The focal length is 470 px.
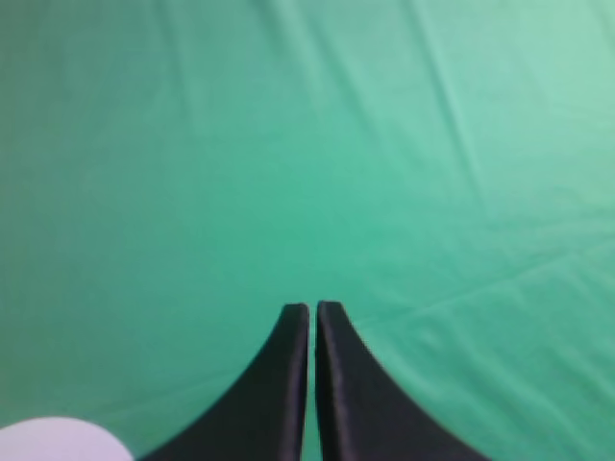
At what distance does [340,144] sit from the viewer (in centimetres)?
38.0

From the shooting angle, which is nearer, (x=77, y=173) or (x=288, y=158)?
(x=77, y=173)

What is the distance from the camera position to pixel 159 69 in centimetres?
35.4

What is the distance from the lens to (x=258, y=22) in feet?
1.272

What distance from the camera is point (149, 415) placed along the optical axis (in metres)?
0.294

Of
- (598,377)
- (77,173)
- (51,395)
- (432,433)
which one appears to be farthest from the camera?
(598,377)

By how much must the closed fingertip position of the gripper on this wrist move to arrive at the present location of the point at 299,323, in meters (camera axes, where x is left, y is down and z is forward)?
(0.004, -0.008, -0.017)

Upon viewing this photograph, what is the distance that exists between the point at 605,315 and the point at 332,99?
29.5 centimetres

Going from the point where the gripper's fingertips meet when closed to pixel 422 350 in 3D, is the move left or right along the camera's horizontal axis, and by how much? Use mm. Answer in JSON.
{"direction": "right", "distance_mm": 83}

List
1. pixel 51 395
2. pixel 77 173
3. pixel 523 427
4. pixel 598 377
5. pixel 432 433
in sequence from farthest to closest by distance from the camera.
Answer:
pixel 598 377
pixel 523 427
pixel 77 173
pixel 51 395
pixel 432 433

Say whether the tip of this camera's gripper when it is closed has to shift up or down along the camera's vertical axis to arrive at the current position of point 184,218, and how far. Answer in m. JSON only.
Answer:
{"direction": "up", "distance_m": 0.029}

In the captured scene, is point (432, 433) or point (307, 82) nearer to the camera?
point (432, 433)

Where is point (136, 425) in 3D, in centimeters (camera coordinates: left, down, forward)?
(10.4, 12.9, 29.1)

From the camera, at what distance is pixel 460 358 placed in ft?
1.177

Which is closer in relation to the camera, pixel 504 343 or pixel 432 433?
pixel 432 433

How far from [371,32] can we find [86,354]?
33.6 centimetres

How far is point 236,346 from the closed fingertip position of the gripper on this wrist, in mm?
212

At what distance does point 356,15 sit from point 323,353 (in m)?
0.380

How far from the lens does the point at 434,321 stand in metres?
0.361

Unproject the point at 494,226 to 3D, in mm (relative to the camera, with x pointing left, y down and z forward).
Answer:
(-157, 10, 399)

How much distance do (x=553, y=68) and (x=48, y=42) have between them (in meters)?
0.442

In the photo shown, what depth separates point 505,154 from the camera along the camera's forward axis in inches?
16.61

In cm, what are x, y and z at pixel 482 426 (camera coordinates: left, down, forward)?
(-12.8, 15.6, 34.9)

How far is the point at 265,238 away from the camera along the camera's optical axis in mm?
343

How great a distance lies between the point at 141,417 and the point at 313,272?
145mm

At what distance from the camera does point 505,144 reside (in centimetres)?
42.5

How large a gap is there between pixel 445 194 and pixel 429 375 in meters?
0.144
